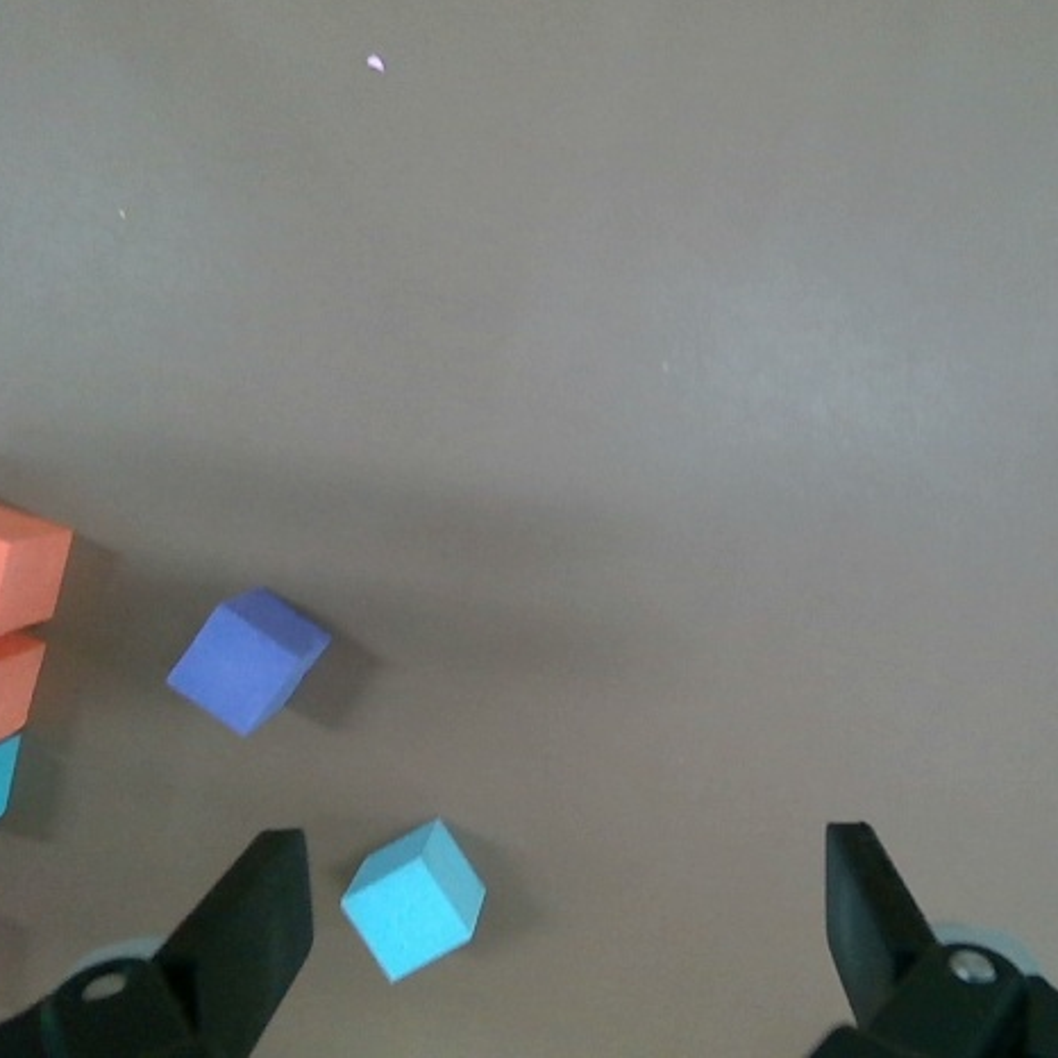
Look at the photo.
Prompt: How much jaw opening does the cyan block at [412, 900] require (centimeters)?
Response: 7.8 centimeters or so.

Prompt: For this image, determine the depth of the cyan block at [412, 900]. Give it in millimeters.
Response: The depth is 536 millimeters.

